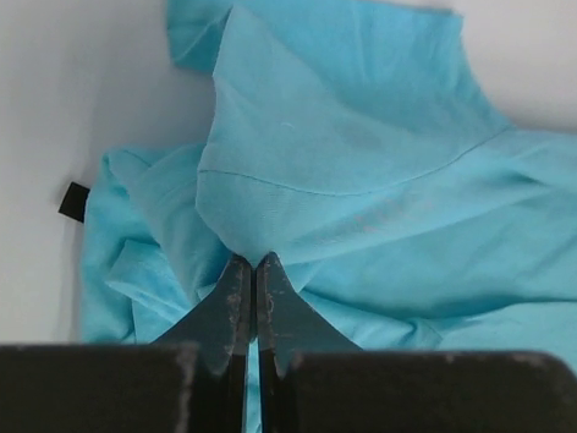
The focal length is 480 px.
point [47, 267] to the teal cloth at [353, 168] dist: 154 millimetres
point [533, 146] z distance from camera: 279 millimetres
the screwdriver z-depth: not in frame
point [499, 334] or point [368, 127] farther away: point [499, 334]
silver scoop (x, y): not in this picture
